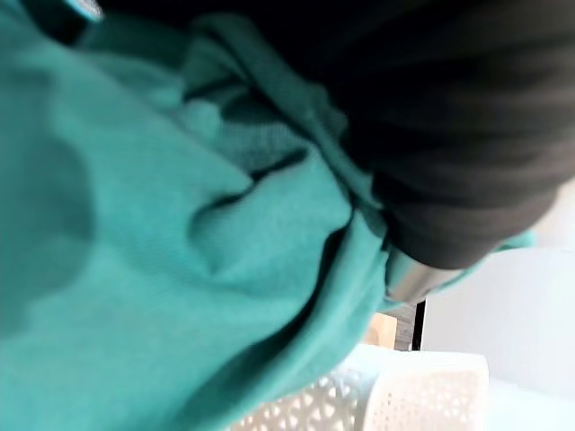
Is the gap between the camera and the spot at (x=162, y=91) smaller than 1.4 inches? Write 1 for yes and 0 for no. 0
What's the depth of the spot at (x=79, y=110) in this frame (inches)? Roughly 2.2 inches.
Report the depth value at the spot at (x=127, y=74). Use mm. It's 65 millimeters away.
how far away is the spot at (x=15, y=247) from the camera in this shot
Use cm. I'd say 5.3 centimeters.
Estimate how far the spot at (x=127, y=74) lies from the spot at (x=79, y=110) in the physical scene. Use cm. 1.6 centimeters or so.
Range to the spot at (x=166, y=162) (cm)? Estimated at 6.1 centimeters.
